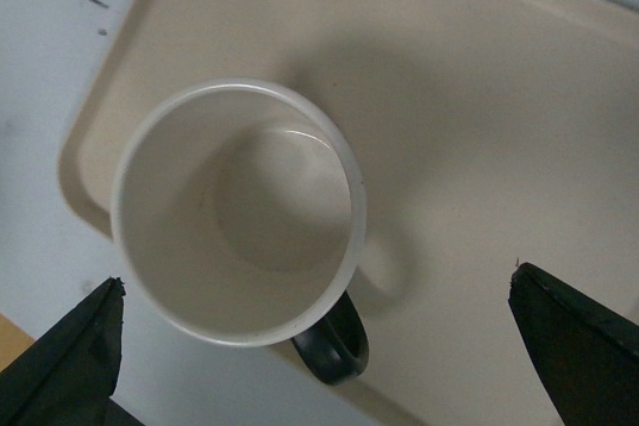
In the direction the gripper is pointing, how far off is the plate at pixel <449, 86>?
a) 26.2cm
b) 47.3cm
c) 85.1cm
d) 14.6cm
=> d) 14.6cm
Tell me whether the handle at pixel <332, 340> is above or below the gripper axis in the wrist view, and how far.
a) up: 7.8cm
b) down: 7.8cm
=> b) down: 7.8cm
Relative to where the hand is now, is the plate at pixel <449, 86> left or right?
a) left
b) right
=> b) right
Does the mug at pixel <236, 229> lie left or right of the jaws?
a) left
b) right
=> a) left
